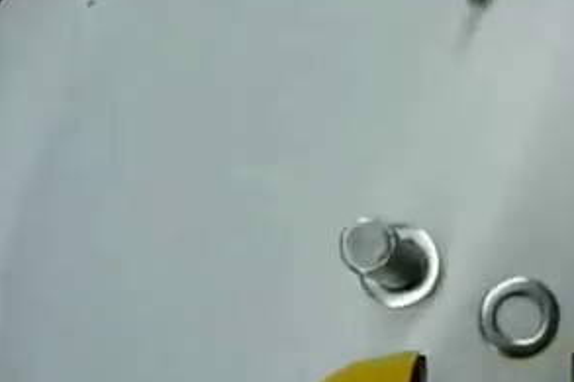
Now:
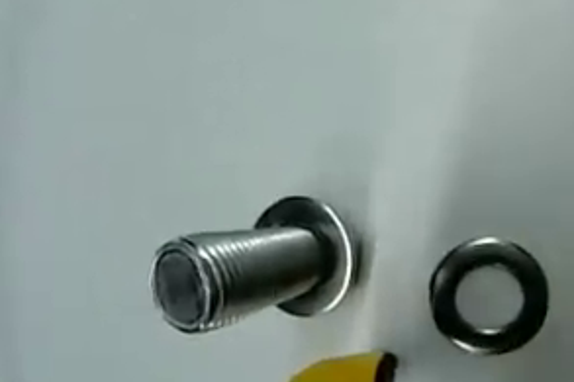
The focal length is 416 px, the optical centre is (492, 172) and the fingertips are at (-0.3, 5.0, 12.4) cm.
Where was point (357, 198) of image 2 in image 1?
[442, 231]
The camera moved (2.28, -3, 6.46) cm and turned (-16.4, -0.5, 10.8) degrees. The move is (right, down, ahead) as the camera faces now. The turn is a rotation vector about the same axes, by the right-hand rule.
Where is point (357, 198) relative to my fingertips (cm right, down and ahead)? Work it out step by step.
Same point in image 1: (442, 231)
Lens distortion: small
Corrected for the turn = (442, 231) rotated by (16.4, 0.5, -10.8) degrees = (446, 120)
Shift in x = 446 − 357 = 89 px
Pixels from centre = 446 − 492 = -46 px
Depth = (focal length × move right − pixels from centre × move ahead) / shift = (416 × 2.28 − (-46) × 6.46) / 89 = (948.48 − (-297.16)) / 89 = 1245.64 / 89 = 14.0 cm
Right of the camera ≈ -4.7 cm
Down from the camera ≈ 0.9 cm
From the fingertips = (right, down, depth) − fingertips = (-4.7, 0.9, 14.0) − (-0.3, 5.0, 12.4) = (-4.4, -4.1, 1.6) cm
Would closing now pinch that exact spot? no
